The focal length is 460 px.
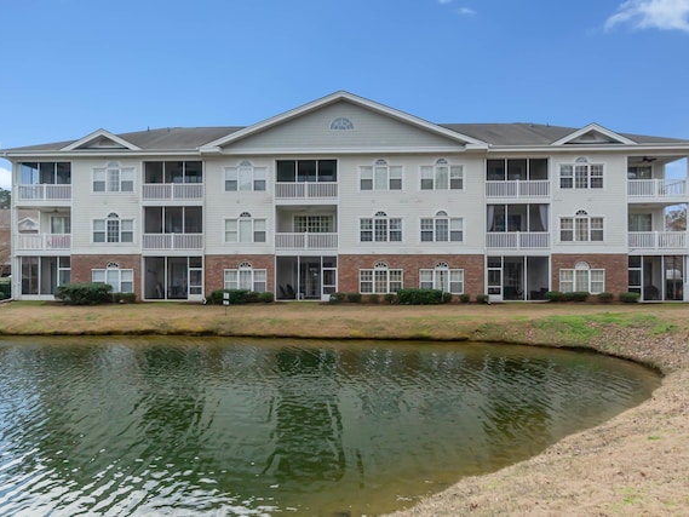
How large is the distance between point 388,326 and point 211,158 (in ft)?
51.7

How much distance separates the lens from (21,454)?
850cm

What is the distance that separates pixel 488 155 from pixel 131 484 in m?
25.9

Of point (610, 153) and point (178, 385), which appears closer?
point (178, 385)

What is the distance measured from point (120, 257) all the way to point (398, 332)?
61.5 feet

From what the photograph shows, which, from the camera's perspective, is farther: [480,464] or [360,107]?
[360,107]

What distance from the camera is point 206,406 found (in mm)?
11305

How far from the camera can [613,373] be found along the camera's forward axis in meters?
14.4

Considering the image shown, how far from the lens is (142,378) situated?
45.6 ft

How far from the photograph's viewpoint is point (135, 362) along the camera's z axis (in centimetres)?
1601

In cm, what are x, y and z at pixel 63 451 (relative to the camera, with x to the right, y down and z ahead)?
(-537, 368, 866)

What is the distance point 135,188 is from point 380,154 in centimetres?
1571

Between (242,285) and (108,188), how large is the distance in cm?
1067

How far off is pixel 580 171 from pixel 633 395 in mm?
19410

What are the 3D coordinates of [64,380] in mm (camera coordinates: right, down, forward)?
(-8358, 3652, 13538)

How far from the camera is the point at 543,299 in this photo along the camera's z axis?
28.0 meters

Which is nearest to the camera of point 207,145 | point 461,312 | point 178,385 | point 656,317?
point 178,385

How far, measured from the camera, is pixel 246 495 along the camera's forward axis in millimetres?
7002

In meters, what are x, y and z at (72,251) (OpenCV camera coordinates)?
(-17.25, -0.46, 28.68)

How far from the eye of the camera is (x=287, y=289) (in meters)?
30.2

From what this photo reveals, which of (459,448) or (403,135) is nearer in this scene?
(459,448)

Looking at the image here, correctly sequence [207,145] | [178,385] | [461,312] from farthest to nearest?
1. [207,145]
2. [461,312]
3. [178,385]

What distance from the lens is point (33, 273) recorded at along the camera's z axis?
29659 millimetres
